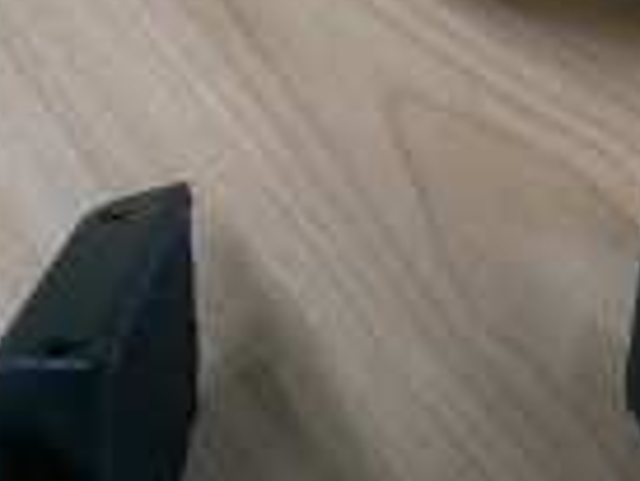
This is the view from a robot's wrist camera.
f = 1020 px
Q1. Report the depth value at the point at (534, 100). (Unit: cm) Leave out the unit.
A1. 12.8

Q2. Which of these two is further from the camera: the point at (109, 375), the point at (474, 366)?
A2. point at (474, 366)

Q3. Does the point at (520, 296) or the point at (95, 217) sit farther from the camera?
A3. point at (520, 296)

Q4. How far away does the point at (53, 212) sit from the point where this was shot (cm)? Leave out the unit.
A4. 12.3

Q5. Please report the distance between the lens and the point at (310, 95). (Unit: cm) Leave out the unit.
A5. 13.0

